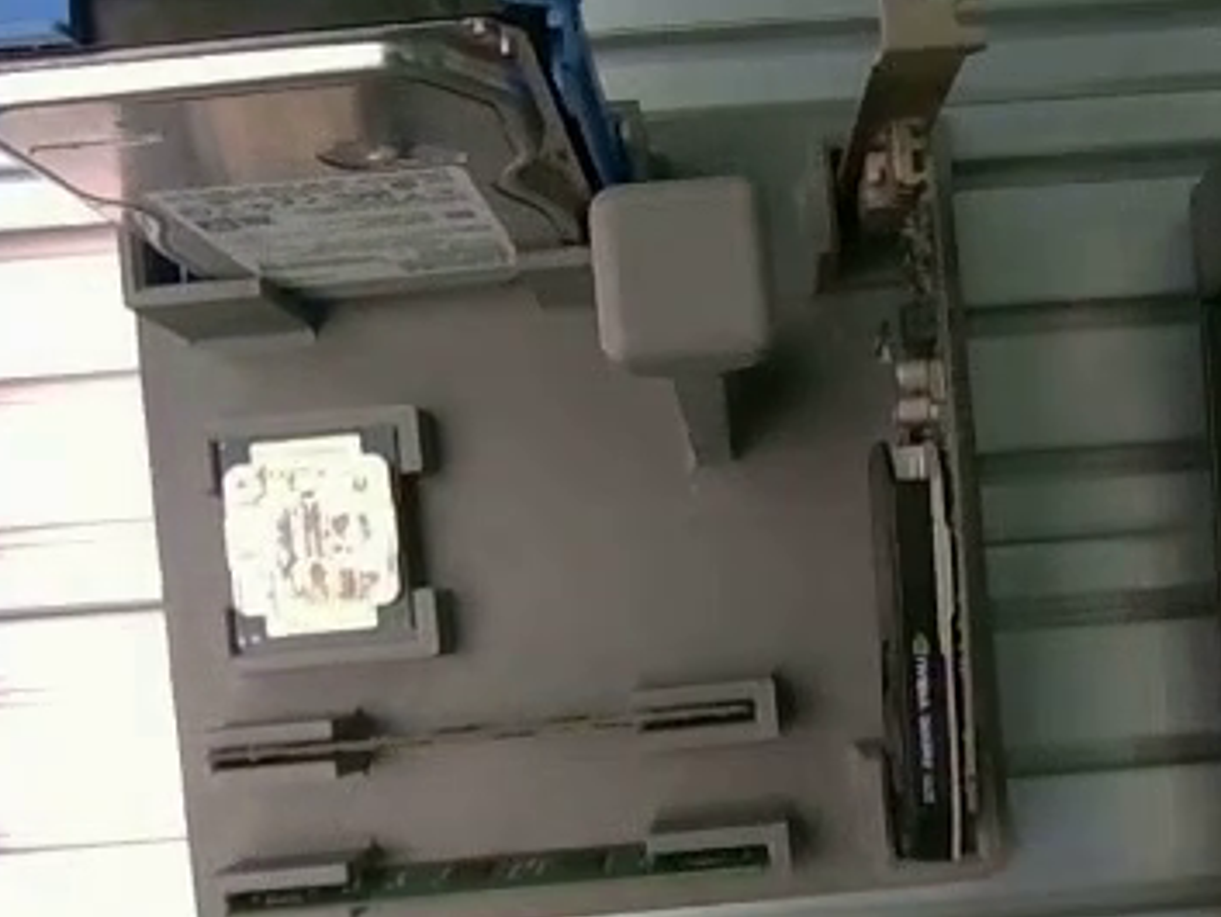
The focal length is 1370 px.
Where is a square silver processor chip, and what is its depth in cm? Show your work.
Position in the image: (313, 520)
Edge pixels: (303, 437), (321, 630)
Size in the image = √((321 − 303)² + (630 − 437)²) = 194 px
Physical size ≈ 4.9 cm
Distance = focal length × physical size ÷ size in the image = 1370 × 4.9 ÷ 194 = 34.6 cm
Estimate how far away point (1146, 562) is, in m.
0.37
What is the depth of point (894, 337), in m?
0.30
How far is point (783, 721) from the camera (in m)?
0.36
